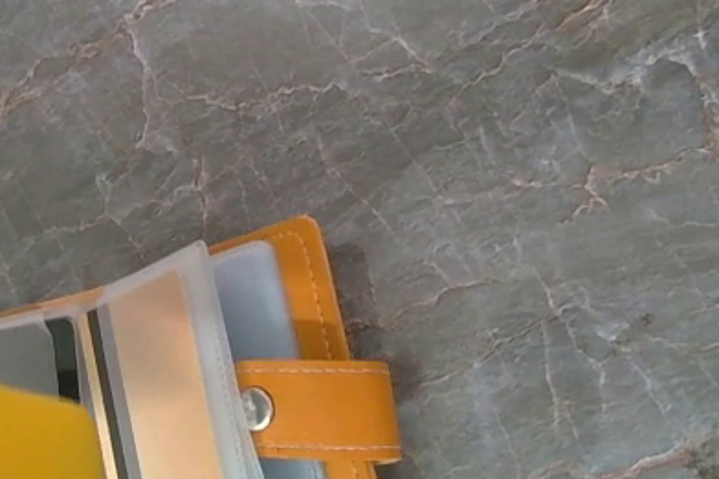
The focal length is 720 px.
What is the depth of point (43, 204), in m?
0.231
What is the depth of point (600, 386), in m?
0.176
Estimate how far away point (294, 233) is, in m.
0.178
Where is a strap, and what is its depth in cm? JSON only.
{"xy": [332, 406], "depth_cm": 15.8}
